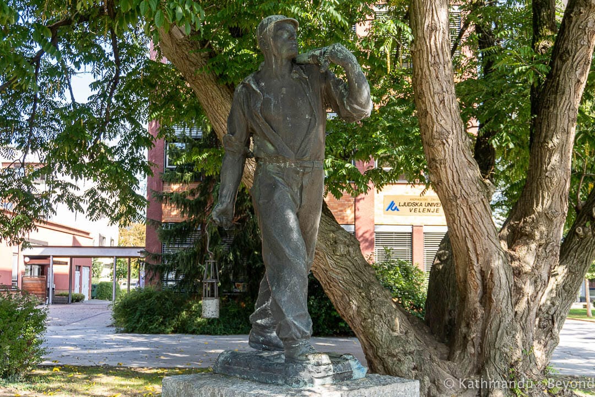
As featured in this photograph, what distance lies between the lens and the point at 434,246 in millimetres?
22984

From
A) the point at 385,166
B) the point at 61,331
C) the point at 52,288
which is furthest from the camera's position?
the point at 52,288

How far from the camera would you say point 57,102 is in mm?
12109

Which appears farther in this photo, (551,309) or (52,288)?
(52,288)

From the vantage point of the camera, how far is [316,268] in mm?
8180

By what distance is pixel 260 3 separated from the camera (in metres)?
7.75

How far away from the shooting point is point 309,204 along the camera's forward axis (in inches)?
162

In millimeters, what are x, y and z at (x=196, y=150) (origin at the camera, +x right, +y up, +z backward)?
(-1826, 871, -11094)

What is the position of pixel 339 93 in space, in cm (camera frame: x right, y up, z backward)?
(28, 70, -409)

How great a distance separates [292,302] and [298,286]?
0.11 metres

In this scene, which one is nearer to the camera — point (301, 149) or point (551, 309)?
point (301, 149)

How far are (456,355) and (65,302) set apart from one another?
1272 inches

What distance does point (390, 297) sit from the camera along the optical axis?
838 centimetres

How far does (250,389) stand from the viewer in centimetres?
360

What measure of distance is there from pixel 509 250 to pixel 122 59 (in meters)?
7.93

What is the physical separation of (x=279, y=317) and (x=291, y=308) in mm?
91

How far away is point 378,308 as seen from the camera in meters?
8.09

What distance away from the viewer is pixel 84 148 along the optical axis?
10789 mm

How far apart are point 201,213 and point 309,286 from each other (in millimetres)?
4282

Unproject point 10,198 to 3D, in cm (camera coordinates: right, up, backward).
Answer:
(-571, 1, -1223)

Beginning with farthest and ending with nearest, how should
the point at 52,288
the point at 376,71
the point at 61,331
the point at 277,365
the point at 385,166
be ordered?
1. the point at 52,288
2. the point at 61,331
3. the point at 385,166
4. the point at 376,71
5. the point at 277,365

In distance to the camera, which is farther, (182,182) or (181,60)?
(182,182)

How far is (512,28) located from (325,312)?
9.27 metres
